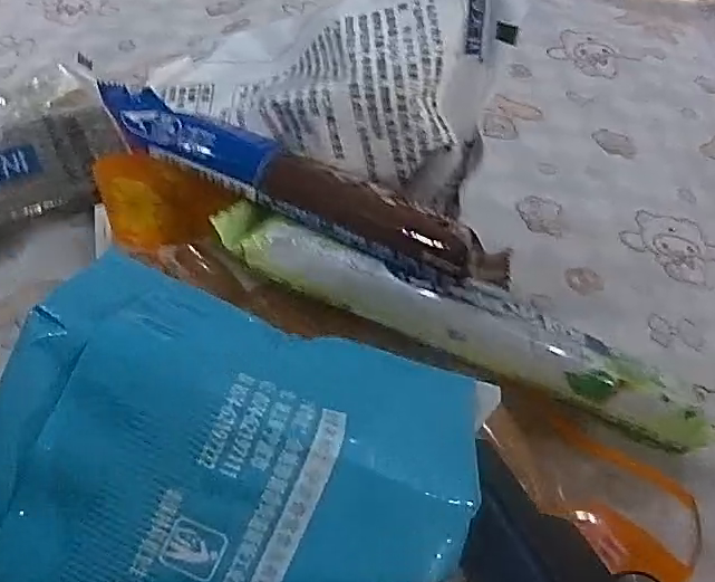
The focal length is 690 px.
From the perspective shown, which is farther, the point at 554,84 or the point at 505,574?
the point at 554,84

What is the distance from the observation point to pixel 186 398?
0.286 feet

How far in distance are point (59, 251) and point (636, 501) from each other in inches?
7.13

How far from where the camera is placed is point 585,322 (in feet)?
0.678

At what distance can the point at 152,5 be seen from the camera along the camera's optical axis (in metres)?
0.309

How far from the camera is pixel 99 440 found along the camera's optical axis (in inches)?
3.29

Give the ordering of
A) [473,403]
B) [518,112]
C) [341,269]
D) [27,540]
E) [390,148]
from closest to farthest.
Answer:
1. [27,540]
2. [473,403]
3. [341,269]
4. [390,148]
5. [518,112]

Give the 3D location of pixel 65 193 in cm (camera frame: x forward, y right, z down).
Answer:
(20.0, -9.1, -3.1)

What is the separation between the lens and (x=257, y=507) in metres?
0.085

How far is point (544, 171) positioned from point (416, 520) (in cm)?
19.2

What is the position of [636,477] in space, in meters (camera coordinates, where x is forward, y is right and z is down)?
(0.172, 0.078, 0.050)

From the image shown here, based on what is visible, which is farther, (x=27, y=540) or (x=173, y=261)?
(x=173, y=261)

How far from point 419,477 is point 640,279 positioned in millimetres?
161

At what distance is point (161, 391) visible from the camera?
3.42 inches

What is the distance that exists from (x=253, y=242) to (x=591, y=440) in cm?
10.4

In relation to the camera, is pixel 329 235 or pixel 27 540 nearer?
pixel 27 540

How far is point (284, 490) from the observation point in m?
0.086

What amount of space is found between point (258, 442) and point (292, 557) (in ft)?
0.052

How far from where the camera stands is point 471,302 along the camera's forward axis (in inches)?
6.41

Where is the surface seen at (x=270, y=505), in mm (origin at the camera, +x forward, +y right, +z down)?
(85, -10, 28)

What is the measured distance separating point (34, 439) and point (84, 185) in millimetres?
140

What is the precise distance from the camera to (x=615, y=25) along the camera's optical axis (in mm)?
358

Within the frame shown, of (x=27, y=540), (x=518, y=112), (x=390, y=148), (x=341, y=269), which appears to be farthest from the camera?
(x=518, y=112)
